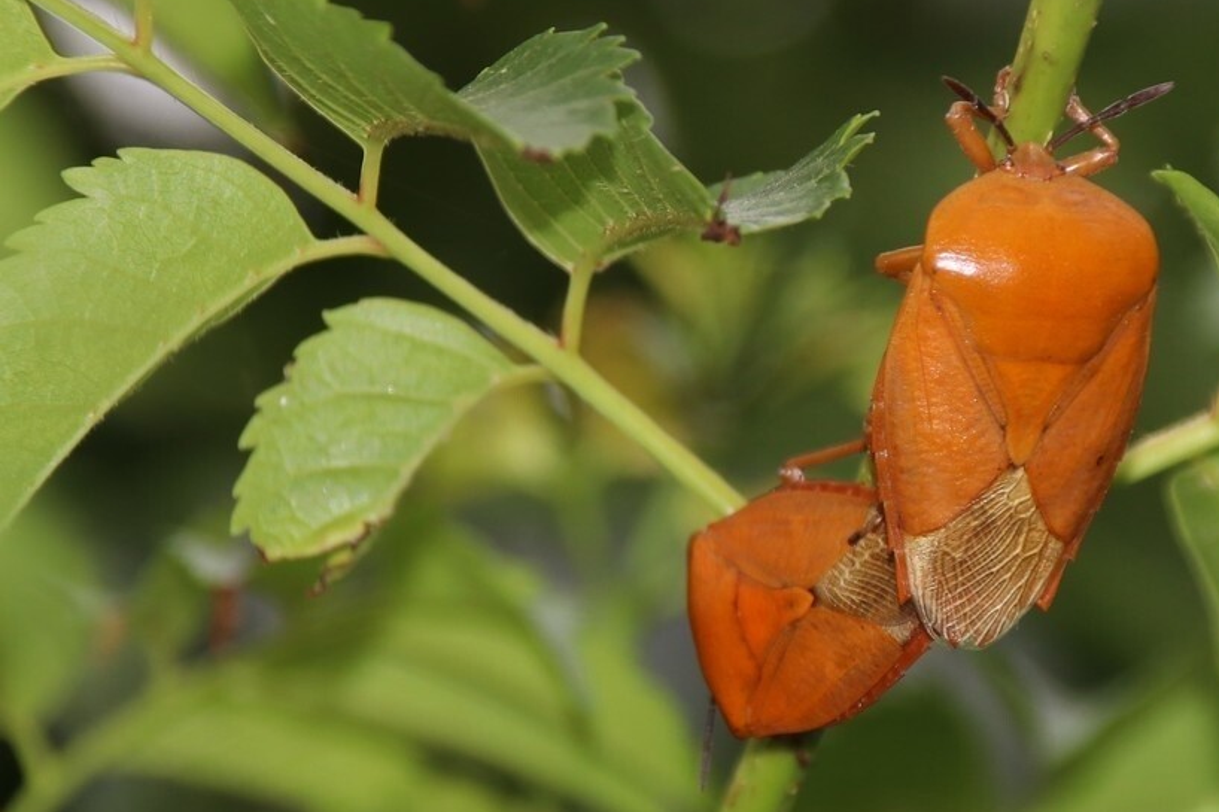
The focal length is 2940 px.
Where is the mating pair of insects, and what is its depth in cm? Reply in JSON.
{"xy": [947, 440], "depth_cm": 15.2}
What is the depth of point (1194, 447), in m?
0.15
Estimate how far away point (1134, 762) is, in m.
0.19
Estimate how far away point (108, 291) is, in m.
0.14
